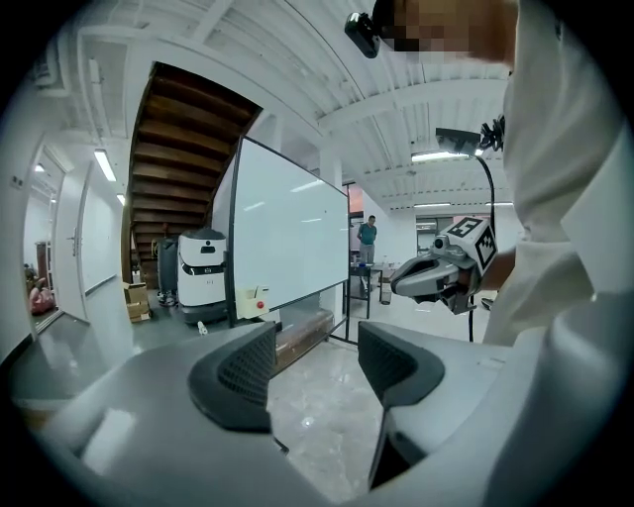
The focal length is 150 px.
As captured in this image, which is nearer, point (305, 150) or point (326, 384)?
point (326, 384)

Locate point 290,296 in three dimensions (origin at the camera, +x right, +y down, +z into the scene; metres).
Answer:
(-0.160, 0.279, 0.895)

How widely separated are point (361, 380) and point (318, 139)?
9.280 feet

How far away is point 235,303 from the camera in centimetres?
59.6

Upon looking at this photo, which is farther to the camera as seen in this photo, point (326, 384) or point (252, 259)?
point (326, 384)

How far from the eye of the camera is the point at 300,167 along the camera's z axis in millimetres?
945

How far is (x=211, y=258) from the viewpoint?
4.859ft

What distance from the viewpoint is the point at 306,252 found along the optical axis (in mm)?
1019

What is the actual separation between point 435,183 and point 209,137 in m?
5.063

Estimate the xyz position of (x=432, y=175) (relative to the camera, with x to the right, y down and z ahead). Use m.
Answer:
(2.899, -1.904, 2.958)

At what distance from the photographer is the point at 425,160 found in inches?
97.52

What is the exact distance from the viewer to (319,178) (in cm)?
112.7

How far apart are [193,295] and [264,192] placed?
1.433 m

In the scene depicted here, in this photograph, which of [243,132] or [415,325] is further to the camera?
[415,325]

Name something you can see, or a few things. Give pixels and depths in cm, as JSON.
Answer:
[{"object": "white wheeled machine", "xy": [203, 272], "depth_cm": 139.8}]

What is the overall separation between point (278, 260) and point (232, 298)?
0.321 meters

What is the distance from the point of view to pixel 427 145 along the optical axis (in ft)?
6.244

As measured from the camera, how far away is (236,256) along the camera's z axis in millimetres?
618
